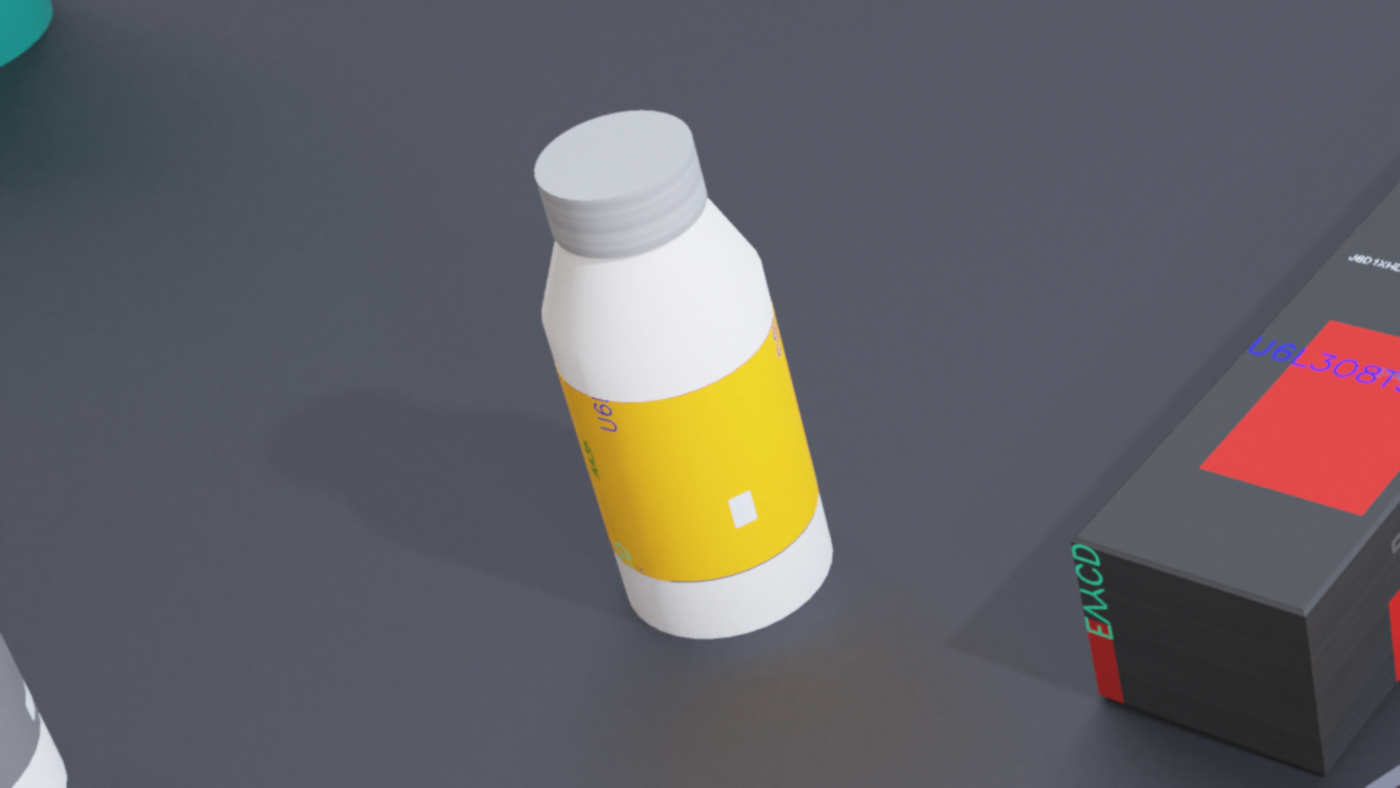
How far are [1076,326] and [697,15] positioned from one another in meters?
0.196

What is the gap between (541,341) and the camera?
66.1 cm

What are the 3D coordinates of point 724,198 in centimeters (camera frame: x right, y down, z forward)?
(0.6, -4.8, 69.4)

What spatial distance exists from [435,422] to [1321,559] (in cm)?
23.3

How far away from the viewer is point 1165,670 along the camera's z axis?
507mm

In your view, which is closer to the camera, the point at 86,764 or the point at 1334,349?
the point at 1334,349

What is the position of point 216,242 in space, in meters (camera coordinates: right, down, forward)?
(-0.126, -0.039, 0.731)

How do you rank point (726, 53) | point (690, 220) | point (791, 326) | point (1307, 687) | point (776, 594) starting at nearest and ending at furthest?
point (1307, 687) → point (690, 220) → point (776, 594) → point (791, 326) → point (726, 53)

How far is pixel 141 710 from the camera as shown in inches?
22.99

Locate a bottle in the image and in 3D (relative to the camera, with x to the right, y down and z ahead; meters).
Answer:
(677, 383), at (-0.004, -0.002, 0.525)

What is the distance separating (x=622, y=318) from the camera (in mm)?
520

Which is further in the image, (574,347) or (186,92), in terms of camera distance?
(186,92)

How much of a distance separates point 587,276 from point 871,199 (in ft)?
0.561

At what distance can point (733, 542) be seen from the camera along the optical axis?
0.548 meters

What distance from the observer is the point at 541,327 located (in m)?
0.666

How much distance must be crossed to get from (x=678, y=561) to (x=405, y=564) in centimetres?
7.9

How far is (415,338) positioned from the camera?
674 millimetres

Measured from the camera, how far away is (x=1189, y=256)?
2.070 feet
